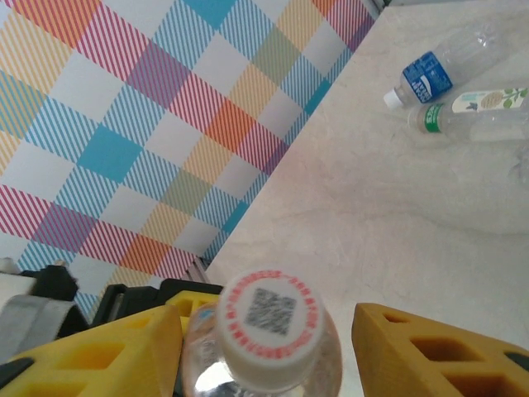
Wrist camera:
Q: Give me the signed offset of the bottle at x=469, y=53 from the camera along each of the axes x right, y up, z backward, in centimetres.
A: (29.0, 20.3, -44.7)
